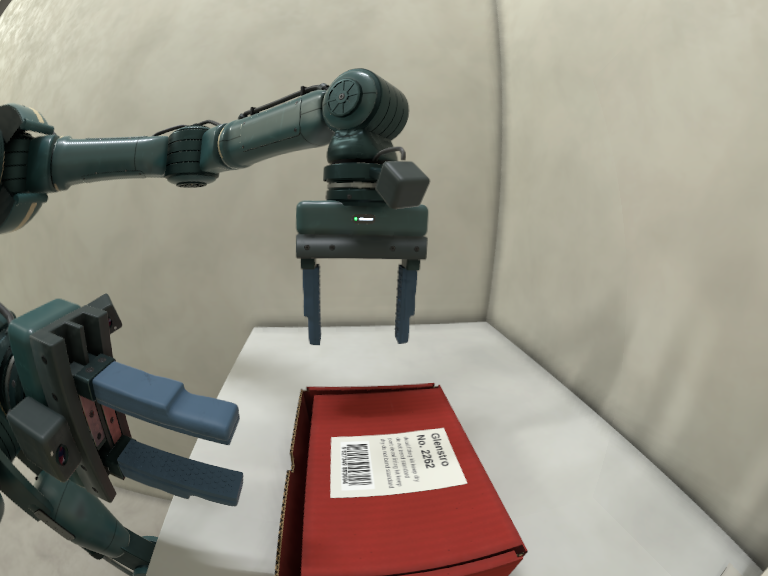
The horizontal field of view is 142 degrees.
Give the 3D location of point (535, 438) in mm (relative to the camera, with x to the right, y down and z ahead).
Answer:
(212, 210, 361)

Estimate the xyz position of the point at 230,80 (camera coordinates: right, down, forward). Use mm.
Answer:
(-357, -483, 544)

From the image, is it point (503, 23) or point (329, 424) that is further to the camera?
point (503, 23)

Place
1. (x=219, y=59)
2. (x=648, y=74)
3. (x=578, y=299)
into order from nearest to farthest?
(x=648, y=74) → (x=578, y=299) → (x=219, y=59)

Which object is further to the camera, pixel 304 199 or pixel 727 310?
pixel 304 199

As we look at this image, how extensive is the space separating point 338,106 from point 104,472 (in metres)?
0.304

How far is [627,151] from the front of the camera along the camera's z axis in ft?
1.086

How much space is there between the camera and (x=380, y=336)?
2.277 feet

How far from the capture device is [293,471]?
23.7cm

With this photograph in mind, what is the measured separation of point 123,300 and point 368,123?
0.820 meters

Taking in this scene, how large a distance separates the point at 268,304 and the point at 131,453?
1.991ft

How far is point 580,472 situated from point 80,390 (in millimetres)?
475

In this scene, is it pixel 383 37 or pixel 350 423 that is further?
pixel 383 37

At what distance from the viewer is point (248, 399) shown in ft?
1.407

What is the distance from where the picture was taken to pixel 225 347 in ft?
2.341

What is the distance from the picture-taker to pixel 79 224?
0.544m

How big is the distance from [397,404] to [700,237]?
430 millimetres

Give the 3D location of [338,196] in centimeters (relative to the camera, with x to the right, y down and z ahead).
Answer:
(-3.6, -7.3, 23.9)

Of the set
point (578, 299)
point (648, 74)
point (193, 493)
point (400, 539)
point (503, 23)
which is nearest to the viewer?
point (193, 493)

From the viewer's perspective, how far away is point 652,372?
30.4 centimetres

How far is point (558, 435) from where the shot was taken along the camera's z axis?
36.0 cm

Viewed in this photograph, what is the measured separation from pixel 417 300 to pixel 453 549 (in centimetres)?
62.9

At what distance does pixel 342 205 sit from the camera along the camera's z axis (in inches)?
9.51
